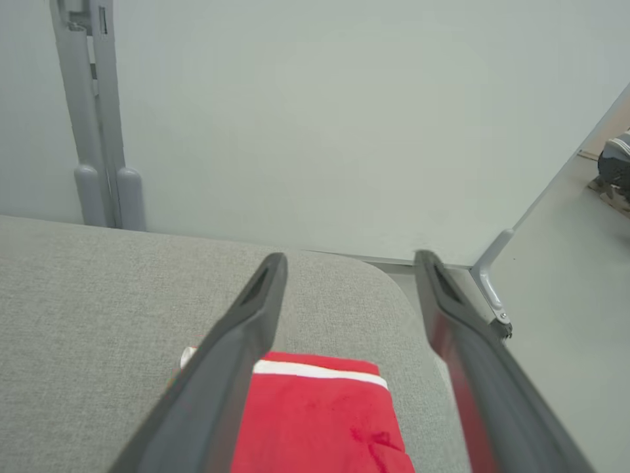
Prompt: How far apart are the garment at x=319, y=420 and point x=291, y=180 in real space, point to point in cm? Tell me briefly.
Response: Roughly 53.9 cm.

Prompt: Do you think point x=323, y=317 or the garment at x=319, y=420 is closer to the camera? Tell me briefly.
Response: The garment at x=319, y=420, it seems.

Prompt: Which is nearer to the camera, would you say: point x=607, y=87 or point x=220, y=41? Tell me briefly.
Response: Point x=220, y=41, I think.

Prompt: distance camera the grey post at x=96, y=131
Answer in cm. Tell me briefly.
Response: It's about 57.8 cm away.

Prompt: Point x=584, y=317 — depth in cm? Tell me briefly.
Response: Depth: 116.2 cm.

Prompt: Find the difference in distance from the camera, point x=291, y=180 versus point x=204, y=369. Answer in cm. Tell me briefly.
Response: That's about 62.8 cm.

